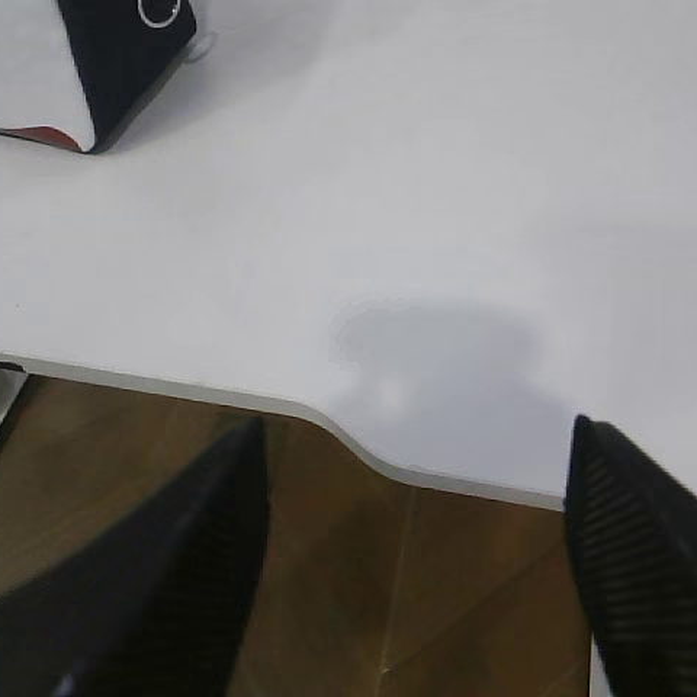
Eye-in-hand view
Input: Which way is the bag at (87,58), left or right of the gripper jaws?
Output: Left.
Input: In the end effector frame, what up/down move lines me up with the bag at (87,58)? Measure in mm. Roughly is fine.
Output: Up 41 mm.
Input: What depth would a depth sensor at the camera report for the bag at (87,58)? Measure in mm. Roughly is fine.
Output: 398 mm.
